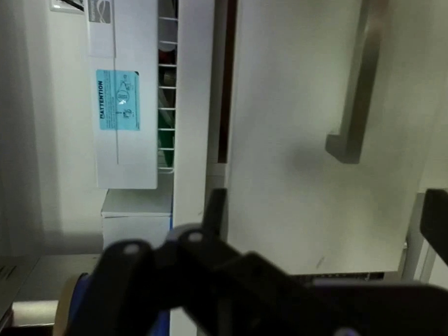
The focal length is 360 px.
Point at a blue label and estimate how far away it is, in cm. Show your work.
Position in the image: (116, 82)
Endpoints: (117, 70), (118, 129)
Size in the image = sqrt((118 - 117)^2 + (129 - 70)^2) = 59 px
Physical size ≈ 9.1 cm
Depth = focal length * physical size / size in the image = 360 * 9.1 / 59 = 55.5 cm
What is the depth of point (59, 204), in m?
1.06
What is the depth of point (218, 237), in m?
0.12
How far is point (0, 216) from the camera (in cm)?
101.3
